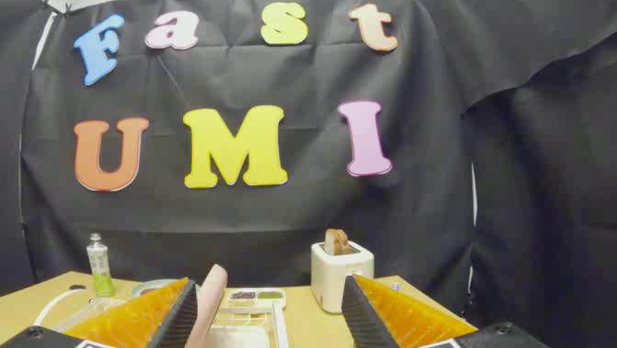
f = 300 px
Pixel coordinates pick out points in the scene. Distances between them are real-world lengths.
Operator: Distance between pixel x=188, y=186 and pixel x=199, y=95 please
Robot: 36.6 cm
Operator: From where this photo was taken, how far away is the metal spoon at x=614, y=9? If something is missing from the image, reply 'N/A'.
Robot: N/A
Operator: camera to the small tray at x=256, y=296 distance pls
If something is missing from the image, reply 'N/A'.
Robot: 72.1 cm
Operator: distance from camera to pixel x=176, y=128?
Robot: 92.6 cm
Operator: Do you see a small green bottle anywhere?
Robot: yes
